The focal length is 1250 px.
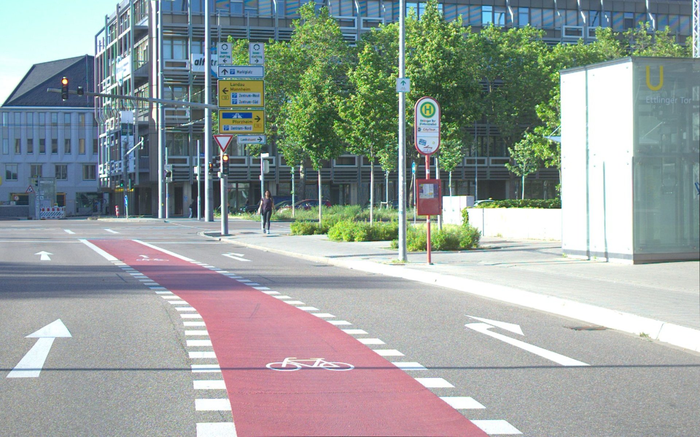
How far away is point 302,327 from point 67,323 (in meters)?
2.75

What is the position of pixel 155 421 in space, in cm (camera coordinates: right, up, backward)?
(-129, -139, -842)

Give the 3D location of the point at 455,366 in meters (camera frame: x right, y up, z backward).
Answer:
(0.98, -1.37, -11.30)

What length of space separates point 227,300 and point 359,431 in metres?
10.2

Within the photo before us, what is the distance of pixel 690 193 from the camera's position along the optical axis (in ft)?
83.4

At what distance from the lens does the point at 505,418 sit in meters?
8.69

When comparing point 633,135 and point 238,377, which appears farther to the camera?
point 633,135

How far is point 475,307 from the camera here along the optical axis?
17595mm

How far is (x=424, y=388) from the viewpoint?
9.95 metres

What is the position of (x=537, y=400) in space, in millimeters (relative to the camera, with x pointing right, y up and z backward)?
(1445, -1412, -9525)

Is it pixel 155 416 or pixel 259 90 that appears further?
pixel 259 90

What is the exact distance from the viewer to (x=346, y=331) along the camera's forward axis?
1410cm

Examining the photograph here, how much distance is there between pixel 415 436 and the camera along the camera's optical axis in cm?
805

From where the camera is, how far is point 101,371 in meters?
10.7

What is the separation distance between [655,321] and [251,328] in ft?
15.0

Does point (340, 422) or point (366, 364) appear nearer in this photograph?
point (340, 422)

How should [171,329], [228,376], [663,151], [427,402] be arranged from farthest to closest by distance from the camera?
[663,151], [171,329], [228,376], [427,402]

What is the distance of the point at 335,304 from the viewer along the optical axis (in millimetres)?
17649

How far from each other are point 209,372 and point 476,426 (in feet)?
10.2

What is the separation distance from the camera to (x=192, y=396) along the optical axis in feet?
30.8

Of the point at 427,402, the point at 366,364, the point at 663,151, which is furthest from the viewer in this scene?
the point at 663,151

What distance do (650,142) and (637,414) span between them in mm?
16960

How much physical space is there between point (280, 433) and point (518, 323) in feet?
25.1
